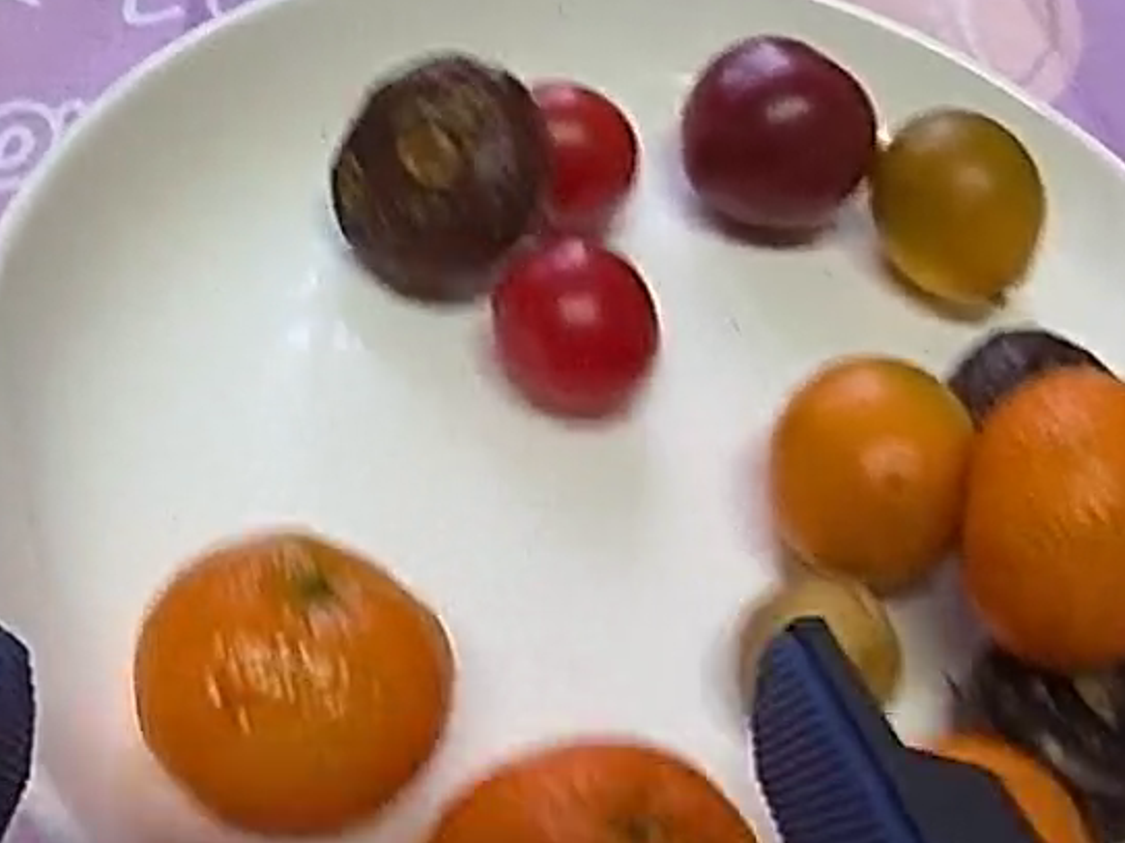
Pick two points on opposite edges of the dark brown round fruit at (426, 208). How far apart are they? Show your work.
Real span ≈ 4.6 cm
Edge pixels: (385, 286), (501, 70)
Apparent span = √((501 - 385)² + (286 - 70)²) = 245 px
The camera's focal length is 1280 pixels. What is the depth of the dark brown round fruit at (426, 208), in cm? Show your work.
Distance = focal length × real span / apparent span = 1280 × 4.6 / 245 = 24.0 cm
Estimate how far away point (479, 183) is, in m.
0.230
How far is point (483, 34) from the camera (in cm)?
27.5
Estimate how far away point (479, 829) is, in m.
0.142
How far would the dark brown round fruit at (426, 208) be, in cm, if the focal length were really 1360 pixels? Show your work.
Distance = focal length × real span / apparent span = 1360 × 4.6 / 245 = 25.5 cm
